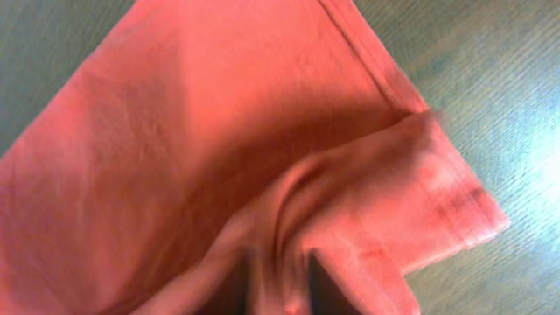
<question>How far left or right of the fingertips is the cloth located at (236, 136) (inches)? Roughly is fine.</question>
<answer>1 inch left</answer>
<question>Determine the axial distance between the fingertips and the cloth. (Unit: inches) Roughly is fine.</question>
<answer>4 inches</answer>
